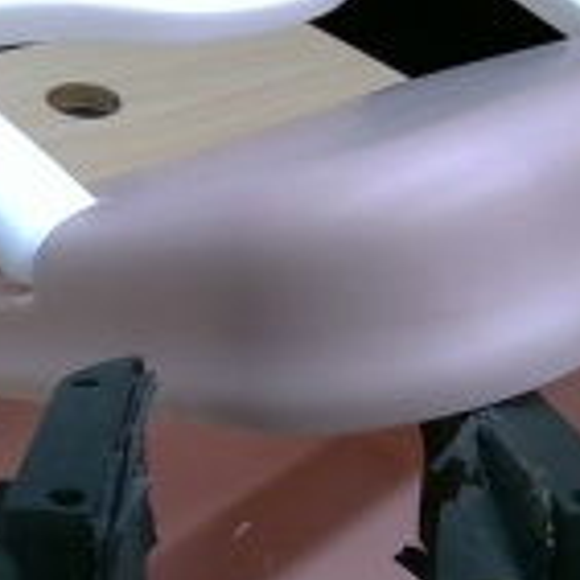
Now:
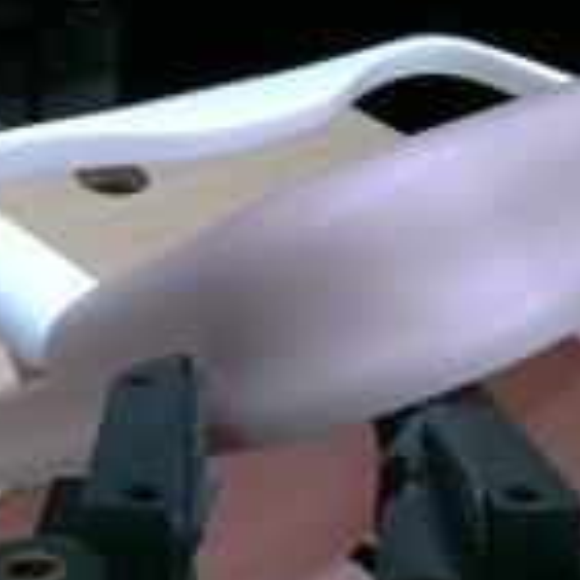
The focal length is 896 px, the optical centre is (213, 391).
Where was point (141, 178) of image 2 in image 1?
[114, 102]
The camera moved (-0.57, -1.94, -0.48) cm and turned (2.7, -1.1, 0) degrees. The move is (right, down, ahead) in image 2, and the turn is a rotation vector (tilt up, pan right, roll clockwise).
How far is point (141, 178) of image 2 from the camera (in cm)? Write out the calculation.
In image 1: (114, 102)
Lens distortion: small
Without the rotation = (114, 102) rotated by (-2.7, 1.1, 0) degrees = (133, 148)
Disparity in y = 148 - 178 = -30 px
Pixels from centre = 148 - 391 = -243 px
Depth = (focal length × move down - pixels from centre × move ahead) / disparity = (896 × (-1.94) - (-243) × (-0.48)) / (-30) = (-1738.24 - 116.64) / (-30) = -1854.88 / (-30) = 61.8 cm
